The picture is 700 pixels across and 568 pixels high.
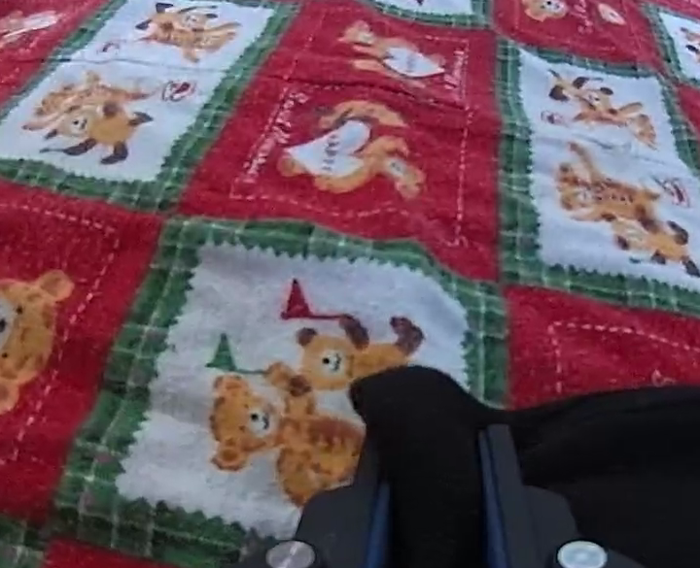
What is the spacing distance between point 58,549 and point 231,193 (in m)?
0.106

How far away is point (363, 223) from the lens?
0.540 feet

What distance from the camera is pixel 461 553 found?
91 mm

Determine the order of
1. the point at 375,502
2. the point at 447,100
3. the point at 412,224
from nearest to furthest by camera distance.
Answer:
the point at 375,502
the point at 412,224
the point at 447,100

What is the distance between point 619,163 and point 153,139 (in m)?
0.165

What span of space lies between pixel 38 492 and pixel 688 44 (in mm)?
368

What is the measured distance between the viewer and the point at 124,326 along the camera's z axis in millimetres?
135

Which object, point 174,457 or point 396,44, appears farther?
point 396,44

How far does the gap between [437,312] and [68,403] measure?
9.1 centimetres

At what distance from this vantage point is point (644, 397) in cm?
12.2

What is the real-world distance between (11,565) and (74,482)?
2.3 centimetres

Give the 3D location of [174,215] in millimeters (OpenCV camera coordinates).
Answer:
(-49, -19, 160)

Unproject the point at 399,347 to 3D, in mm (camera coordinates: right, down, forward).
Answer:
(11, 15, 139)

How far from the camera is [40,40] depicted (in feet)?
0.736

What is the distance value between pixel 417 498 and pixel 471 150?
131mm

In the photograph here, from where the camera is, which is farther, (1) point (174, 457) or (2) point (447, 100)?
(2) point (447, 100)

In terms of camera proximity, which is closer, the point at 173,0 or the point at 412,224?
the point at 412,224

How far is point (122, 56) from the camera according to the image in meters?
0.216

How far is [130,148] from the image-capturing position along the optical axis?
7.01 inches

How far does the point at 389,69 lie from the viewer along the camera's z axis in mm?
225

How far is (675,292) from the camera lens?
6.33 inches

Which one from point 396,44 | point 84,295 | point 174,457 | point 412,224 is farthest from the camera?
point 396,44

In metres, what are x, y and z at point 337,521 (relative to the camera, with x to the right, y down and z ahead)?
(-0.003, 0.036, 0.085)
